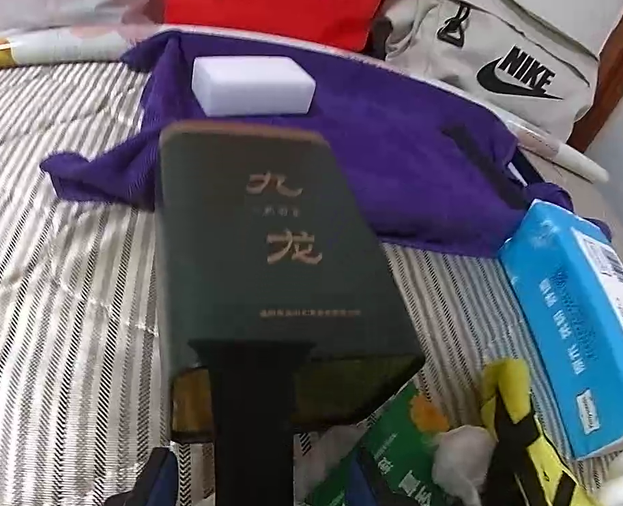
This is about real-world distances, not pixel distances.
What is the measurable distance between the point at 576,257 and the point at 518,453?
143 millimetres

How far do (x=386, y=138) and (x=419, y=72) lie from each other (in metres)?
0.179

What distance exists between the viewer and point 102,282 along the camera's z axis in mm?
177

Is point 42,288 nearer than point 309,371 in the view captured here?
No

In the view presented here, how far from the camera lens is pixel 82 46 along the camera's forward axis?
0.309m

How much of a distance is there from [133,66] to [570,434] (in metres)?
0.420

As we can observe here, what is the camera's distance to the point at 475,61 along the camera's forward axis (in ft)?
1.462

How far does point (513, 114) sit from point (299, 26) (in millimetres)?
275

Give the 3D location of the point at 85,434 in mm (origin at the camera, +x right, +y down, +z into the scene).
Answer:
(-84, 64, 128)

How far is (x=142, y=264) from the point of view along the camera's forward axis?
0.626 ft

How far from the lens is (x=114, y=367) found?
5.94 inches

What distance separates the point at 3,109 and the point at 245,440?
32.5 cm

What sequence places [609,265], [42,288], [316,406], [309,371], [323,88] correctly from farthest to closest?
[323,88]
[609,265]
[42,288]
[316,406]
[309,371]

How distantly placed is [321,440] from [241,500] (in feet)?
0.234

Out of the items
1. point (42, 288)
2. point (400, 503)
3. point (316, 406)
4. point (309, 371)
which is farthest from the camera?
point (42, 288)

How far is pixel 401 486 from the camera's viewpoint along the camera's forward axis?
143 millimetres

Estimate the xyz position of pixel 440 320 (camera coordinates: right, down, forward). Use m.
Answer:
(0.073, 0.035, 0.227)

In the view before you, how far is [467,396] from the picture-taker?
0.196 metres

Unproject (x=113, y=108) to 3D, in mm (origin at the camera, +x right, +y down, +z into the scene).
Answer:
(-144, -119, 283)

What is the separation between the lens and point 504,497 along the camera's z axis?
133 mm

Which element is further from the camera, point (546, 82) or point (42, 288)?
point (546, 82)

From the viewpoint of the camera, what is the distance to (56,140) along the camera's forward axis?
0.241 metres

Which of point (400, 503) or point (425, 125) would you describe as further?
point (425, 125)
